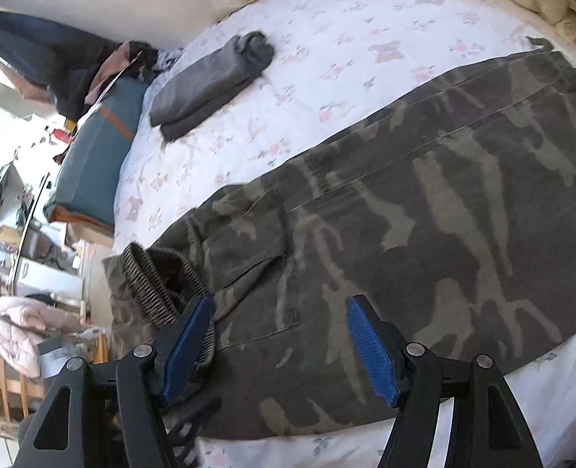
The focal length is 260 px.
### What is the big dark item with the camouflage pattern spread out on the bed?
It's a pair of camouflage trousers.

### Of point (92, 333) and point (242, 243), which lies nearer to the camera?
point (242, 243)

### So how much further back is the teal cushion at pixel (97, 154) than the floral bed sheet at pixel (329, 34), then, in cm?
22.5 cm

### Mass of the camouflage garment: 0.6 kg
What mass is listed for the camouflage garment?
0.6 kg

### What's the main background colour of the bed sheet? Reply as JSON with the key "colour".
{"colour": "white"}

### Is the folded grey garment at pixel (209, 83) or is the ribbed elastic waistband at pixel (155, 286) the farther one from the camera?
the folded grey garment

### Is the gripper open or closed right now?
It's open.

